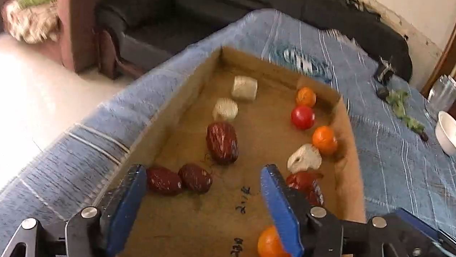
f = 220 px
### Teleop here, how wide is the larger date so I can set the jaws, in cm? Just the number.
2.8

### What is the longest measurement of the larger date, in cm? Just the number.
4.1

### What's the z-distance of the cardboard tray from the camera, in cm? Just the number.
14.5

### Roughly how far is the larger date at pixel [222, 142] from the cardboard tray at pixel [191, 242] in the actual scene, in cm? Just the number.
9.1

